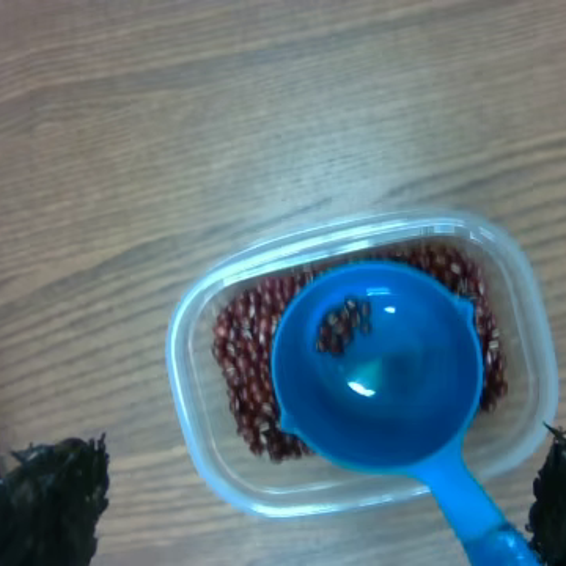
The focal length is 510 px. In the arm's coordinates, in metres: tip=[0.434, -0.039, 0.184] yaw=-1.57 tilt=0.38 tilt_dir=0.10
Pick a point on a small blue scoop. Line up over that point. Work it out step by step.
Small blue scoop: pixel (379, 403)
Going straight down, the gripper lands at: (341, 333)
Error right in the image ≈ 0.020 m
Error up in the image ≈ -0.033 m
Image right, in the arm's axes = (cos(yaw), sin(yaw)) = (cos(-1.57), sin(-1.57)) = (0.001, -1.000)
Image up, in the arm's axes = (-sin(yaw), cos(yaw)) = (1.000, 0.001)
Move = error right × image right + error up × image up = 0.020 × (0.001, -1.000) + (-0.033) × (1.000, 0.001) = (-0.033, -0.020) m
New position = tip + move = (0.434, -0.039) + (-0.033, -0.020) = (0.401, -0.059) m
Length of the move = √((-0.033)² + (-0.020)²) = 0.039 m
Lined up before moving (within 0.02 m)? 0.039 ≥ 0.02, so no
